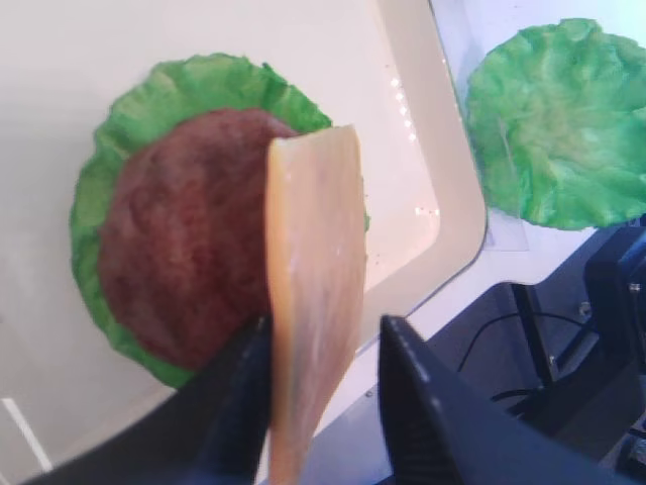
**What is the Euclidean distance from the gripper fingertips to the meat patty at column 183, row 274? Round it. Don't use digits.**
five centimetres

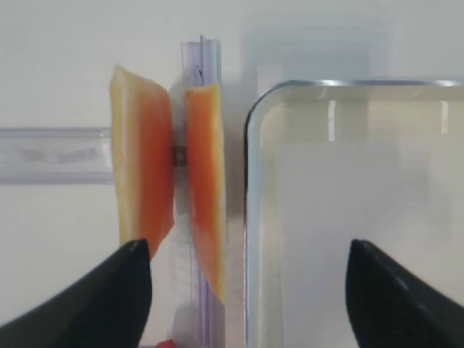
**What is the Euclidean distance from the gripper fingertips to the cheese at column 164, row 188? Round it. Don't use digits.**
nine centimetres

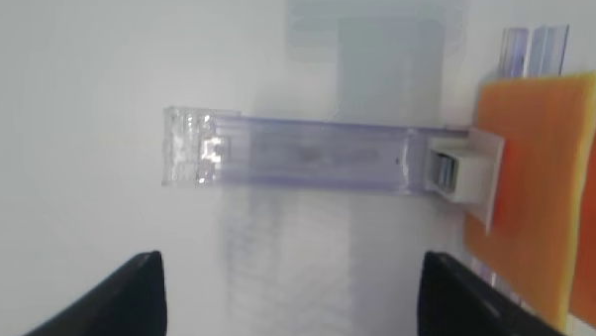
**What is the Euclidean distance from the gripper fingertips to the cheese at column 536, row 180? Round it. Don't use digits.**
eleven centimetres

